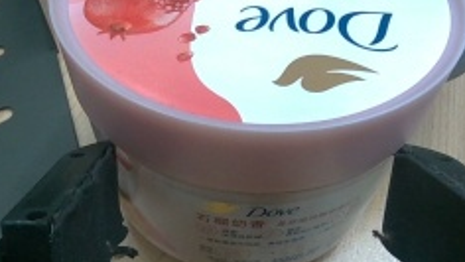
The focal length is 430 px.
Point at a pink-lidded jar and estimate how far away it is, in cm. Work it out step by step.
Pixel: (263, 38)
Edge pixels: (79, 97), (432, 97)
Span in the image = 432 - 79 = 353 px
Physical span ≈ 6.6 cm
Distance from the camera = focal length * physical span / span in the image = 430 * 6.6 / 353 = 8.0 cm
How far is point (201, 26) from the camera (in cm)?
8.2
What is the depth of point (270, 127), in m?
0.069
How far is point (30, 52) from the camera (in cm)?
19.2
